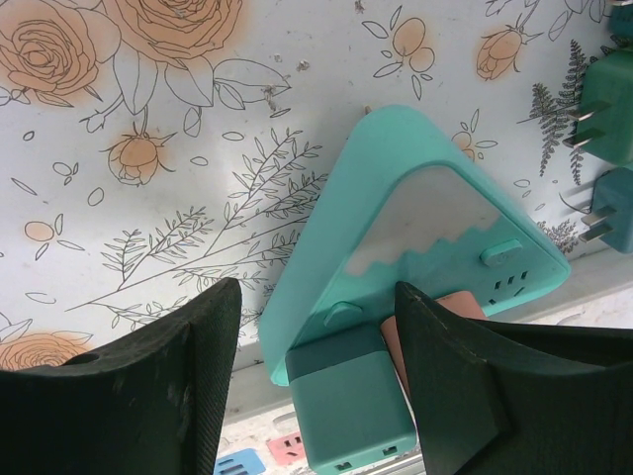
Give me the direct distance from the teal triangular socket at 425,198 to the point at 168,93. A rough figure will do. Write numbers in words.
nine centimetres
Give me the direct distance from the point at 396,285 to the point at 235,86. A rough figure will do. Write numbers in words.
nine centimetres
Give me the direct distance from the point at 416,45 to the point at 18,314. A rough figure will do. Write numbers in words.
nineteen centimetres
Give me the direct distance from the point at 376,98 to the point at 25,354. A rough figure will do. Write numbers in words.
nineteen centimetres
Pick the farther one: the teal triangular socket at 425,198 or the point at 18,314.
the point at 18,314
